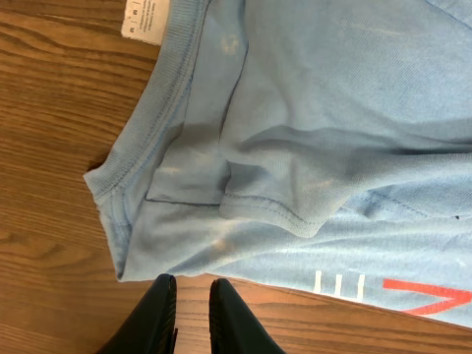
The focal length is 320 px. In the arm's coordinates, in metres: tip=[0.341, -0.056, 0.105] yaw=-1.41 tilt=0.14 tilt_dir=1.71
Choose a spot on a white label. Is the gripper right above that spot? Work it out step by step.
White label: at (148, 23)
Spot straight below the gripper: (219, 158)
Error right in the image ≈ -0.041 m
Error up in the image ≈ 0.071 m
Image right, in the arm's axes = (cos(yaw), sin(yaw)) = (cos(-1.41), sin(-1.41)) = (0.160, -0.987)
Image up, in the arm's axes = (-sin(yaw), cos(yaw)) = (0.987, 0.160)
Move = error right × image right + error up × image up = -0.041 × (0.160, -0.987) + 0.071 × (0.987, 0.160) = (0.064, 0.052) m
Goal = tip + move = (0.341, -0.056) + (0.064, 0.052) = (0.405, -0.004) m
Distance to move = √(0.064² + 0.052²) = 0.082 m
Lined up (within 0.02 m)? 0.082 ≥ 0.02, so no
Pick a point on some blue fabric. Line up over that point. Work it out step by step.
Blue fabric: at (304, 171)
Spot straight below the gripper: (219, 158)
Error right in the image ≈ 0.047 m
Error up in the image ≈ -0.002 m
Image right, in the arm's axes = (cos(yaw), sin(yaw)) = (cos(-1.41), sin(-1.41)) = (0.160, -0.987)
Image up, in the arm's axes = (-sin(yaw), cos(yaw)) = (0.987, 0.160)
Move = error right × image right + error up × image up = 0.047 × (0.160, -0.987) + (-0.002) × (0.987, 0.160) = (0.006, -0.047) m
Goal = tip + move = (0.341, -0.056) + (0.006, -0.047) = (0.347, -0.103) m
Distance to move = √(0.006² + (-0.047)²) = 0.047 m
Lined up before the move (within 0.02 m)? 0.047 ≥ 0.02, so no
